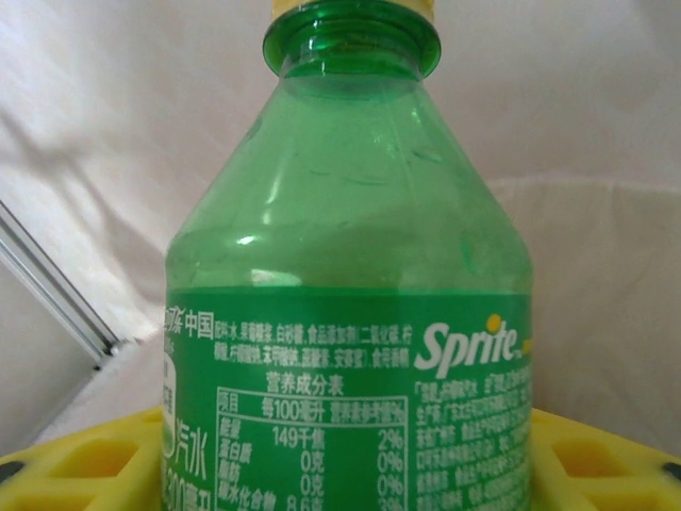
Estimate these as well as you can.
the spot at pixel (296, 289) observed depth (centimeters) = 5.3
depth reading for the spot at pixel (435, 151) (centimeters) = 6.7
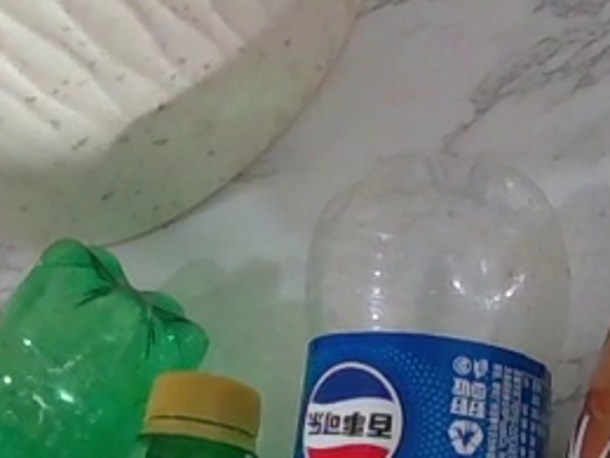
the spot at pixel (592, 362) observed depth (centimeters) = 23.9
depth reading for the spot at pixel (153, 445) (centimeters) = 23.5
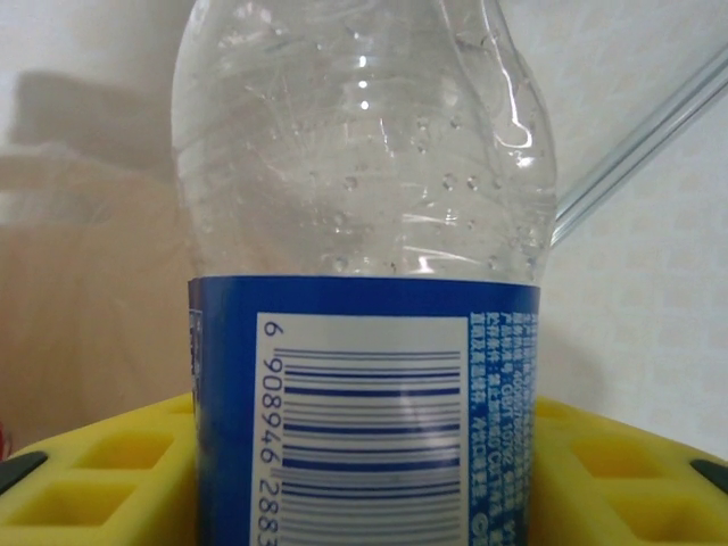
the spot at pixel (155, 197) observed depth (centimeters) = 33.4
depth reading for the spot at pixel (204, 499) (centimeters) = 6.1
